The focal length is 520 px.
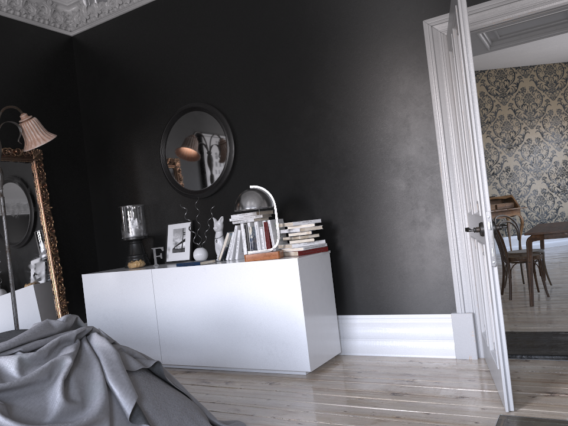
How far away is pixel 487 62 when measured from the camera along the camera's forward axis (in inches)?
420

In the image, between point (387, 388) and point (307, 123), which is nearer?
point (387, 388)

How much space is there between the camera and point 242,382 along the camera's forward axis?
389 cm

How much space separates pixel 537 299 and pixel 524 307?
17.3 inches

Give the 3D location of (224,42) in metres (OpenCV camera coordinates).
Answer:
(-0.55, -1.58, 4.88)

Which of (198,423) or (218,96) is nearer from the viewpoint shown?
(198,423)

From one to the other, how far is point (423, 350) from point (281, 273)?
125 cm

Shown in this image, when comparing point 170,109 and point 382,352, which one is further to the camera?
point 170,109

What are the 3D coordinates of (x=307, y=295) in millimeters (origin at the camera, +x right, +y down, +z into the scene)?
(179, 619, 3910)

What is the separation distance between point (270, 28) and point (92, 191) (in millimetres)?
2752

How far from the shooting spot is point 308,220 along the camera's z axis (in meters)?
4.19

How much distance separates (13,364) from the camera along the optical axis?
7.47 feet

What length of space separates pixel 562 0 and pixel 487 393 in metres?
2.59

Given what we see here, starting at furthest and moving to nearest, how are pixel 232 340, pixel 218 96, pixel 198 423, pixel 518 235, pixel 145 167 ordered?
pixel 518 235 → pixel 145 167 → pixel 218 96 → pixel 232 340 → pixel 198 423

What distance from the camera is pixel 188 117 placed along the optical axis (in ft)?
16.7

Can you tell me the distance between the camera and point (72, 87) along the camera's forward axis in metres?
5.85

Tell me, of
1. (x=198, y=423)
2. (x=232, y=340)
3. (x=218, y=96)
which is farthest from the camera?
(x=218, y=96)

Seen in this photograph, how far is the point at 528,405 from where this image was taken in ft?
9.42

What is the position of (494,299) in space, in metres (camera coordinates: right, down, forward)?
(1.13, 0.46, 2.81)

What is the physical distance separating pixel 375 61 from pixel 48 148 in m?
3.50

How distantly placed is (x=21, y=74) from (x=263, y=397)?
4.09 meters

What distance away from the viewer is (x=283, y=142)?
4611mm

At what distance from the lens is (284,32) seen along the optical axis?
15.0ft
